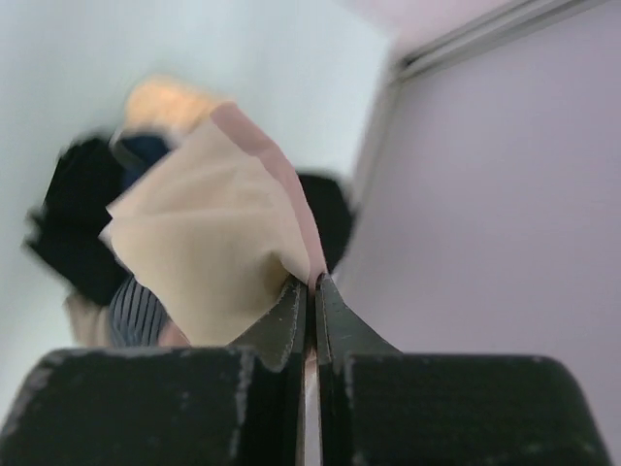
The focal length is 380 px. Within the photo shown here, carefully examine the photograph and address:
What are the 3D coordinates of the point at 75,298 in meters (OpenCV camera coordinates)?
(-0.218, 0.057, 0.341)

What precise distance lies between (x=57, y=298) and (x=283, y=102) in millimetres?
321

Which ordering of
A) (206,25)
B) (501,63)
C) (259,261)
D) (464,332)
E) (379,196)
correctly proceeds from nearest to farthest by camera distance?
(259,261) < (464,332) < (206,25) < (501,63) < (379,196)

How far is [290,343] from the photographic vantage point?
79 millimetres

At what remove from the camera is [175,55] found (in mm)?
398

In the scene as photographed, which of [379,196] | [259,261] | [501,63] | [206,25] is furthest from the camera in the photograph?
[379,196]

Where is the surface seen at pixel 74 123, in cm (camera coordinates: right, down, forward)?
(-22.8, -10.6, 35.5)

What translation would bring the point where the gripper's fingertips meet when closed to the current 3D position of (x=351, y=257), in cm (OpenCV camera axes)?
(5.5, 1.5, 40.9)

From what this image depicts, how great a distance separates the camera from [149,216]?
0.150 m

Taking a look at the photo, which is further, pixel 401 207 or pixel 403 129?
pixel 403 129

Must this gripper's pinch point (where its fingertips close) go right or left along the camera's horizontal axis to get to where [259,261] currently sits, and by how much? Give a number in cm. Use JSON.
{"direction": "left", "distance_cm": 1.9}

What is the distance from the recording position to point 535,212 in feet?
1.171

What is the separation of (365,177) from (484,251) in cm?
22.5

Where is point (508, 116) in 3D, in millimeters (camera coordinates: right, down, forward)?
(214, -133, 415)

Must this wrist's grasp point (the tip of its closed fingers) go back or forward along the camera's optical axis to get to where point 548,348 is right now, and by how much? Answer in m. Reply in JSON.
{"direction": "forward", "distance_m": 0.162}

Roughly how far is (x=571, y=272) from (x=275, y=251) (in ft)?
0.961

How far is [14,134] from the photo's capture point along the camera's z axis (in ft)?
1.095

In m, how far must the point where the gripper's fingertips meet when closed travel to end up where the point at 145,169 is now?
0.248

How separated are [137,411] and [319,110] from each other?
0.490 m

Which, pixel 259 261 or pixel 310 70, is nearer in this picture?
pixel 259 261

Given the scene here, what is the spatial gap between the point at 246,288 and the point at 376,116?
47.8 centimetres

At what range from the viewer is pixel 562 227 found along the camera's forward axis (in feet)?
1.089

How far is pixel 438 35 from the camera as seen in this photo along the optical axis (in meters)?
0.530

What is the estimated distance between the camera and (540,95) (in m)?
0.389

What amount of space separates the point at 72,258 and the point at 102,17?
0.235 m

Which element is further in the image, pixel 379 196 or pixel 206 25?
pixel 379 196

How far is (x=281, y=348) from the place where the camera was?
75mm
